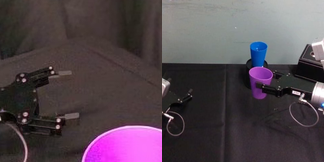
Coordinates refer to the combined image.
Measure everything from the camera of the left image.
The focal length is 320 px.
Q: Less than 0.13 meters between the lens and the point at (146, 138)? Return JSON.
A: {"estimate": false}
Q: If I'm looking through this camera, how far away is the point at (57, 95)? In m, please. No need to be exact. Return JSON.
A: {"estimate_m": 0.64}
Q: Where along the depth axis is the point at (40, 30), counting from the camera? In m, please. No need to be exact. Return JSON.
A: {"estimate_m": 0.87}
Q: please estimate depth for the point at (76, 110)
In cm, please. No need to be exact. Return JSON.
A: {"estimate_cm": 59}
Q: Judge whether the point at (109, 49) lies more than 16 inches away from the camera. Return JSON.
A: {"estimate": true}
